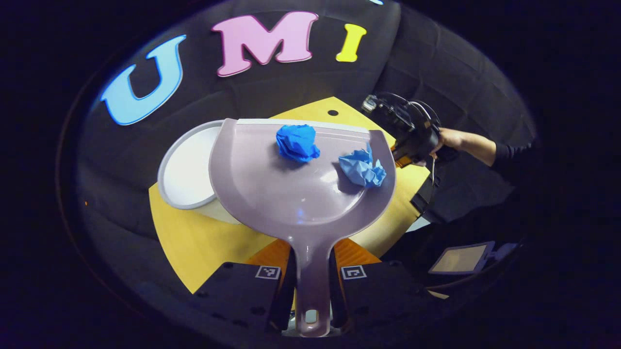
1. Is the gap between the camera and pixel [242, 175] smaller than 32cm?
Yes.
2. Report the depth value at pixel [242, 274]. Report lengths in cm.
6.3cm.
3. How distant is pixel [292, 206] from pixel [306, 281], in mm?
82mm.
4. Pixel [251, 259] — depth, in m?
0.087m.
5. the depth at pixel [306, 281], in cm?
8.8cm.
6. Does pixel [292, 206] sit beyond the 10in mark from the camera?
No.
